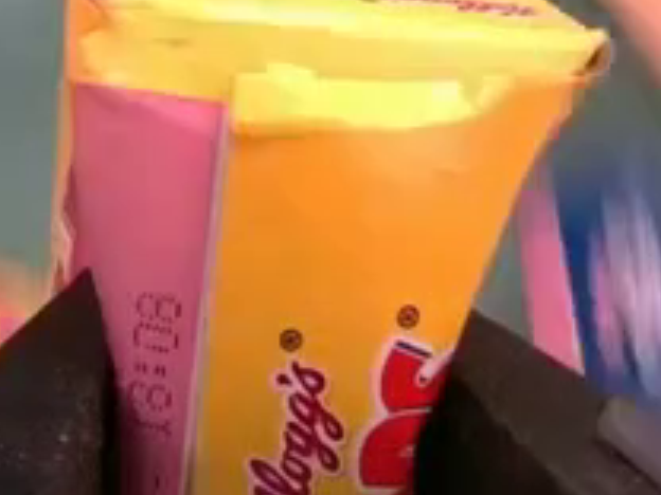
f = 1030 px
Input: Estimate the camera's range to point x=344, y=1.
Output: 7.7 cm
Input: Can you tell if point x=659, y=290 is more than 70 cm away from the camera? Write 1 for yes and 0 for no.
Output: 0
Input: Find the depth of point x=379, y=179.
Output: 7.5 cm
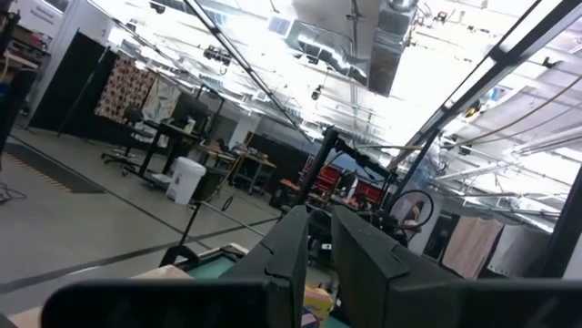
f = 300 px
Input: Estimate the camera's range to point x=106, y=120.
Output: 518.4 cm
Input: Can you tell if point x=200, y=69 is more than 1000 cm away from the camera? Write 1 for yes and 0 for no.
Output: 0
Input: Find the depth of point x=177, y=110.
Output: 456.0 cm
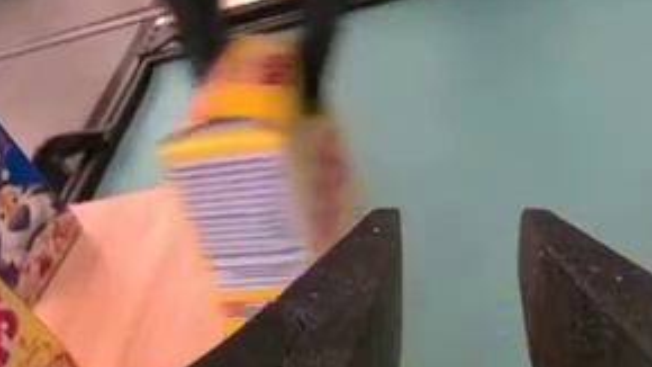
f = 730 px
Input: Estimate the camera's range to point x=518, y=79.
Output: 56.3 cm
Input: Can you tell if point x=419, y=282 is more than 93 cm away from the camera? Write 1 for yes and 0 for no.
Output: 0
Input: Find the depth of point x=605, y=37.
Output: 55.8 cm
